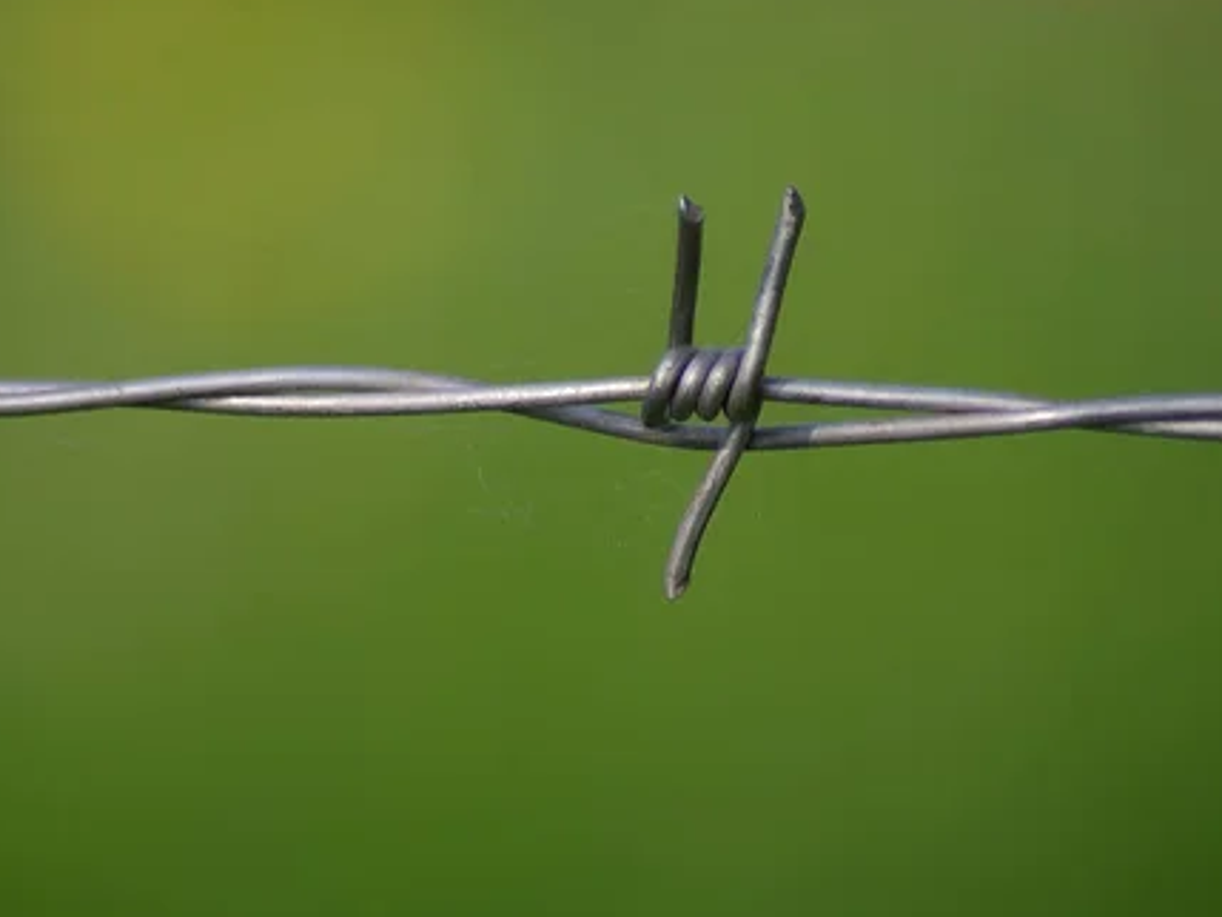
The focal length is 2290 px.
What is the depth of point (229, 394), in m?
0.22
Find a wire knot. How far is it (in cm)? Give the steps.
Pixel: (716, 371)
Edge pixels: (673, 596), (787, 189)
Size in pixels = sqrt((787 - 673)**2 + (596 - 189)**2) = 423 px
Physical size ~ 3.8 cm
Depth = focal length * physical size / size in pixels = 2290 * 3.8 / 423 = 20.6 cm
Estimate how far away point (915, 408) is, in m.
0.21
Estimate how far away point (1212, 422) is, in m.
0.21
